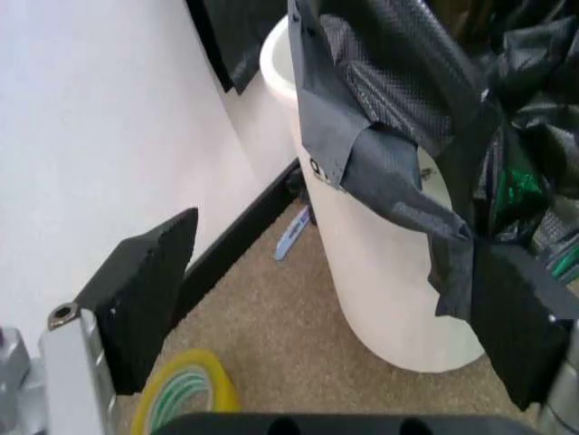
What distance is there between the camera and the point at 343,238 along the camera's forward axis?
262 mm

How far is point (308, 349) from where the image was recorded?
38.0 centimetres

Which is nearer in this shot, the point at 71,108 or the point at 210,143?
the point at 71,108

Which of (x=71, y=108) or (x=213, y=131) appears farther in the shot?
(x=213, y=131)

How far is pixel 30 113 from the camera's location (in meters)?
0.29

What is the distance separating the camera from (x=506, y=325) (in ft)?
0.28

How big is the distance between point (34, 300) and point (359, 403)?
1.228 feet

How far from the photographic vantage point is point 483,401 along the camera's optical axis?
294 mm

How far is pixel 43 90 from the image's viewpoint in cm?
29.1

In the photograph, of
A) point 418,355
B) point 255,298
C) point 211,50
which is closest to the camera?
point 418,355

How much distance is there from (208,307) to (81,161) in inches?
9.08

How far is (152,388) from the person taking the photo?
0.36m

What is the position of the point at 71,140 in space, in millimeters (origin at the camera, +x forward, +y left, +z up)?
(315, 234, 66)

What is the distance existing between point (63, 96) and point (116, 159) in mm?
69

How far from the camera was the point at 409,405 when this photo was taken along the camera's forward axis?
12.22 inches

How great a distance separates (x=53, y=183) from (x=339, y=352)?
1.167 ft

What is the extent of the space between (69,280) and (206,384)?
7.41 inches

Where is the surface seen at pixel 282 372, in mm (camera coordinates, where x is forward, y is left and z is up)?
(373, 5, -144)

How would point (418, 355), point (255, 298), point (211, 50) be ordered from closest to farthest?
1. point (418, 355)
2. point (211, 50)
3. point (255, 298)

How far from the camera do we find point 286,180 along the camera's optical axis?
0.54 metres

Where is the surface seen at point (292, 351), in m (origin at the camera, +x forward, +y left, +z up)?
(0.385, -0.008, -0.127)

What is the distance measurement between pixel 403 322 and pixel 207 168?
0.30 m

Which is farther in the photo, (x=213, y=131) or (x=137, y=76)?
(x=213, y=131)
